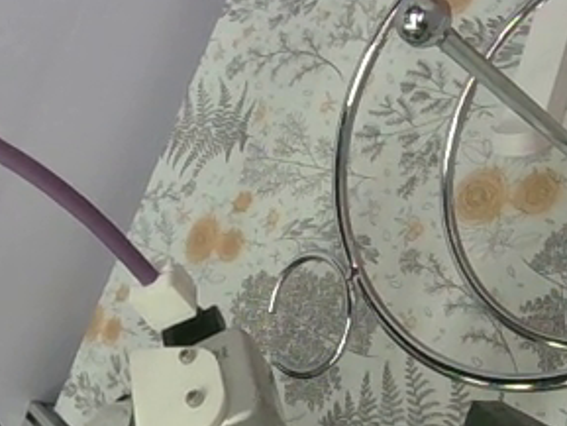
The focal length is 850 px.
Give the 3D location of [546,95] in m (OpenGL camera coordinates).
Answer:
(0.158, 0.070, -0.534)

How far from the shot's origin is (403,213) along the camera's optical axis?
1.989 ft

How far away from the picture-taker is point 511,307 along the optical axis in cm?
52.3

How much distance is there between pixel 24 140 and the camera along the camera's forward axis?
2.649 feet

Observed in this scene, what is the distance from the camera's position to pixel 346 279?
0.622 metres

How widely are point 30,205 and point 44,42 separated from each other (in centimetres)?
15.5

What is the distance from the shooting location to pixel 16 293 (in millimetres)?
839

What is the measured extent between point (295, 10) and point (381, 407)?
37.3 centimetres

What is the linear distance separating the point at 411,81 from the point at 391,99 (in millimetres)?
19

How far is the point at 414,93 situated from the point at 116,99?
34.2cm

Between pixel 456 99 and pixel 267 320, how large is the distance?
0.217 m

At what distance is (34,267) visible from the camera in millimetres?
845

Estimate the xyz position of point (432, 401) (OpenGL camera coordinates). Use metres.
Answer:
(0.095, -0.121, -0.539)

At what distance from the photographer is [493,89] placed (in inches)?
9.43

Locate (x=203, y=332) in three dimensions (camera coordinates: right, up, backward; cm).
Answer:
(-2.8, -4.2, -29.2)

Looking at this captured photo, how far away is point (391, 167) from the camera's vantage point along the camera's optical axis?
629 mm

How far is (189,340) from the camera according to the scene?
29.1 centimetres

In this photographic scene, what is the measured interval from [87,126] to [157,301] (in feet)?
1.922

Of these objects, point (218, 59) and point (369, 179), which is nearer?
point (369, 179)
